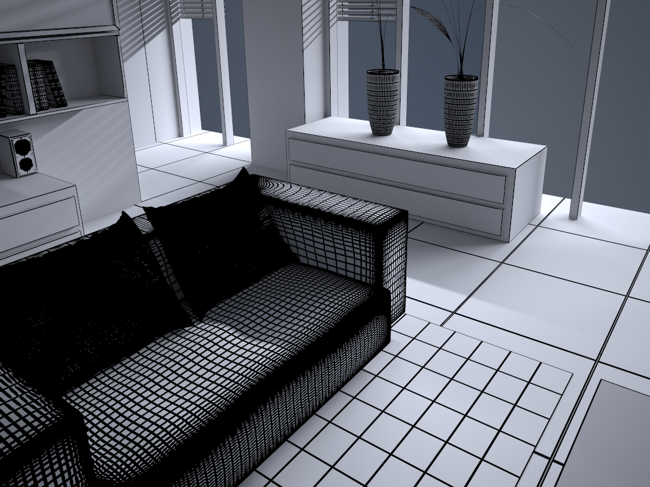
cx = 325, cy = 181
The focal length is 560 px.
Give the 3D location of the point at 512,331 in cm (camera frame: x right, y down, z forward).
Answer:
(80, 64, 239)

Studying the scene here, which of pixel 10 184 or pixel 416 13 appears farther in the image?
pixel 416 13

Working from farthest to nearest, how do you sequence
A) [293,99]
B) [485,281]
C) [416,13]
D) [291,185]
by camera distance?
[416,13], [293,99], [485,281], [291,185]

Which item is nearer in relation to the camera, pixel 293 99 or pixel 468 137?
pixel 468 137

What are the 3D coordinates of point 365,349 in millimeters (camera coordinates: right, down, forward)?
(148, 606, 2019)

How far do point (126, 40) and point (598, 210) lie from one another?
13.6 feet

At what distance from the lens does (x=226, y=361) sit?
5.71 ft

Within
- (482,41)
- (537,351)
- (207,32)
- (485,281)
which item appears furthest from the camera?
(482,41)

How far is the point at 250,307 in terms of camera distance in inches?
80.6

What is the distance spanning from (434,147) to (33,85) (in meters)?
2.33

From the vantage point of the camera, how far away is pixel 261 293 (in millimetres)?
2146

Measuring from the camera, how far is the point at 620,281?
2.78 meters

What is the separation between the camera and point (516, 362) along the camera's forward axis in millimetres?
2189

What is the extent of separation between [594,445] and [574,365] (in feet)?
3.12

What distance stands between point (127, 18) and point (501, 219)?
12.4ft

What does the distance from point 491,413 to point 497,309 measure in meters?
0.70

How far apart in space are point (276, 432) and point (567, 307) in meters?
1.55

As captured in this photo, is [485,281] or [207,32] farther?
[207,32]

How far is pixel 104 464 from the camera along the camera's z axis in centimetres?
137

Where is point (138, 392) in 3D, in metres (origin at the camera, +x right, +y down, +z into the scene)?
(-0.54, 0.61, 1.62)

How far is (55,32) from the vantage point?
2959 millimetres

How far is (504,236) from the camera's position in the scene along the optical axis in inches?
127

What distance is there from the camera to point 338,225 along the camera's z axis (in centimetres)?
220
